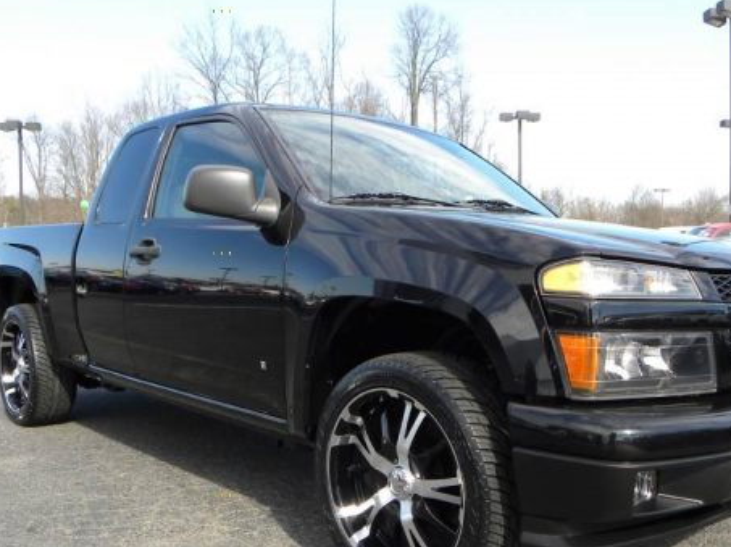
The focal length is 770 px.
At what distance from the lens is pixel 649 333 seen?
2153 mm

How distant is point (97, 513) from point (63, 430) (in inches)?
71.2

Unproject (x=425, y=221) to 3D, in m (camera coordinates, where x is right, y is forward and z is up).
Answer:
(0.20, 2.53, 0.17)

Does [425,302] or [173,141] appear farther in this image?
[173,141]

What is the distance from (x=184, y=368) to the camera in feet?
11.4

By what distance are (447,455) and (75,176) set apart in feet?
115

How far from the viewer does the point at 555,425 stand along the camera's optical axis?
2.06 meters

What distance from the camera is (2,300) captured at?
5.62 meters

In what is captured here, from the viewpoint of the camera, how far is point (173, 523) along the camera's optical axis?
3246 millimetres

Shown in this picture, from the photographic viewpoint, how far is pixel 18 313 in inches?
200

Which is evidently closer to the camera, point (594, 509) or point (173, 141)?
point (594, 509)

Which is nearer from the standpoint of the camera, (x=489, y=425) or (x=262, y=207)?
(x=489, y=425)

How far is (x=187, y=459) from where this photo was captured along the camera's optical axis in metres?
4.25

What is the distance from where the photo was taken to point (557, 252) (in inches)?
86.4

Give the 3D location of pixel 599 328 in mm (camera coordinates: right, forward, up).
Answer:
(647, 2106, -151)

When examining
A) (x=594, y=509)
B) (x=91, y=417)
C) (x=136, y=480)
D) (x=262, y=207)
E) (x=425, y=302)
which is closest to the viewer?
(x=594, y=509)

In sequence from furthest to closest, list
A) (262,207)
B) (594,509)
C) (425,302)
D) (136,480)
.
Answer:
(136,480)
(262,207)
(425,302)
(594,509)

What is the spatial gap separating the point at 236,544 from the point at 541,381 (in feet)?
5.01

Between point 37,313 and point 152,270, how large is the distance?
1.79 m

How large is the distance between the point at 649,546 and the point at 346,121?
2.27m

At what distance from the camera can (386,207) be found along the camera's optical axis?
2.91 metres

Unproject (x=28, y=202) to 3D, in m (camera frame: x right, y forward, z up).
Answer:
(-15.75, 37.41, 3.28)

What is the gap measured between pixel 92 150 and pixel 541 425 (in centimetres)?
3516
